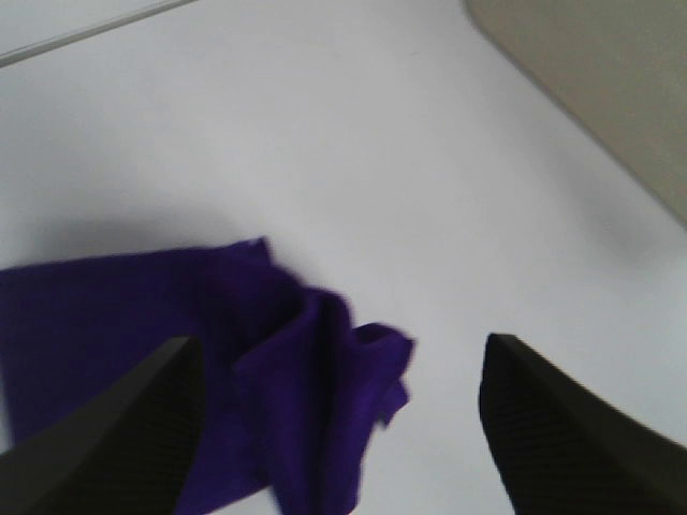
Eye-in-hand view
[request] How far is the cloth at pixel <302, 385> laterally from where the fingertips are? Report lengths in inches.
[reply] Left by 0.7 inches.
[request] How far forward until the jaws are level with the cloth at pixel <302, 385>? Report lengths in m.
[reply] About 0.128 metres.
